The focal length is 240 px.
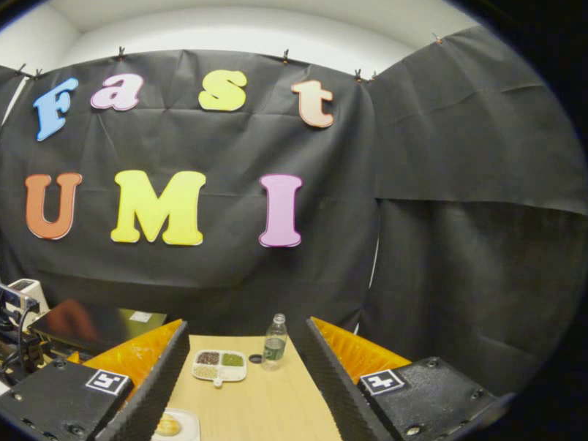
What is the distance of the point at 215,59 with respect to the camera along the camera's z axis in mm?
840

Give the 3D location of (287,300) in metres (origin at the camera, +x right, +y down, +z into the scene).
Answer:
(-0.014, 0.363, 0.888)

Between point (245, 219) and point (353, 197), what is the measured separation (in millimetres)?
477

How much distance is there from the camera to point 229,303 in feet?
2.642

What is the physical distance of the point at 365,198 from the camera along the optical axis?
1003mm

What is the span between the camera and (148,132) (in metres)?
0.731

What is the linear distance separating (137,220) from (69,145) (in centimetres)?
50.6

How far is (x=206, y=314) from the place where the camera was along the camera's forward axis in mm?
771

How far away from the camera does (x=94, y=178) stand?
63.0cm

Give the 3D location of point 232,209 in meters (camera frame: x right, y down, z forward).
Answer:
(-0.222, -0.047, 0.837)

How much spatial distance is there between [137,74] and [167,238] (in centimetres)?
87.8

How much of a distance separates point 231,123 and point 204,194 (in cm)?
35.5

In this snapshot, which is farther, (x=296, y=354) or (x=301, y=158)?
(x=301, y=158)

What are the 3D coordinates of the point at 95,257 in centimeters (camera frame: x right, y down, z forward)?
(-72.2, 15.3, 62.2)

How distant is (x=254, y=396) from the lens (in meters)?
0.442

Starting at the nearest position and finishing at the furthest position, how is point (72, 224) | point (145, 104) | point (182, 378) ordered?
1. point (182, 378)
2. point (72, 224)
3. point (145, 104)

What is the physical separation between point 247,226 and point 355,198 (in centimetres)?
48.5

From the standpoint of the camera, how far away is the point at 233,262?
2.689ft

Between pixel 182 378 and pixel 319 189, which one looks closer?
pixel 182 378

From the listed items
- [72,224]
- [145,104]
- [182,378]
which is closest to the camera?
[182,378]

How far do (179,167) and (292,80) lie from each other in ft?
2.428

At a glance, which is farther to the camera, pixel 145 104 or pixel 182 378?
pixel 145 104

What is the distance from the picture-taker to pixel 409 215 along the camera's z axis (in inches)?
33.25
